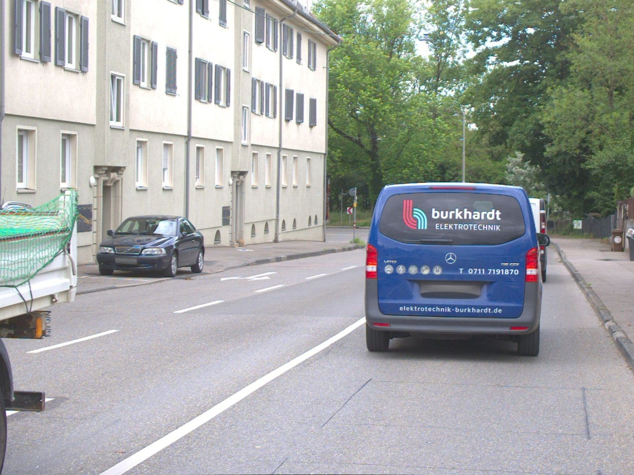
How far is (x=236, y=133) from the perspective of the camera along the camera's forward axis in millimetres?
50159

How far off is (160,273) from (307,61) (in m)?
33.8

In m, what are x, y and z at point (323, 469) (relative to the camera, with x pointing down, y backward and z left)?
(1.37, -8.10, -0.04)

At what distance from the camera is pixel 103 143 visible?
35.5 metres

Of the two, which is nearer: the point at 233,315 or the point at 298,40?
the point at 233,315

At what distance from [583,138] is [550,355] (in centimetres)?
4826

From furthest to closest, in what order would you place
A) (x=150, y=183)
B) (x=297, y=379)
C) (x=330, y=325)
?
(x=150, y=183) → (x=330, y=325) → (x=297, y=379)

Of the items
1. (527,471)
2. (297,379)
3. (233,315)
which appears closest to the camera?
(527,471)

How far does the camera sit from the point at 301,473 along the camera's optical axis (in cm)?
788

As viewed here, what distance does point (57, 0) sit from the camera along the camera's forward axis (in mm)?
31739

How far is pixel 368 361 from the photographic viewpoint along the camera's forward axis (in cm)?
1401

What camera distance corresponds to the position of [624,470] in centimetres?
827

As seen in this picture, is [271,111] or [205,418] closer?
[205,418]

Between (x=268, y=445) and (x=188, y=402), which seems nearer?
(x=268, y=445)

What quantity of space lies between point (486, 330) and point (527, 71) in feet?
222

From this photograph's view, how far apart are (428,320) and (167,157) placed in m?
28.7

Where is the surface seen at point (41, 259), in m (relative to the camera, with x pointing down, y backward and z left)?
(0.12, -7.30, 1.49)

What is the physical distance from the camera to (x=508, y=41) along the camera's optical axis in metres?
78.0

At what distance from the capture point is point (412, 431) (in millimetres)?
9528

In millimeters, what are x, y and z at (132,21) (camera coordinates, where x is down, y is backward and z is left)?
(-5863, -36922, 5032)

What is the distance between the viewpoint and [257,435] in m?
9.28

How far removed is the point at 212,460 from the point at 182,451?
0.34 m

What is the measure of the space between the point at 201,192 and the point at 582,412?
117ft
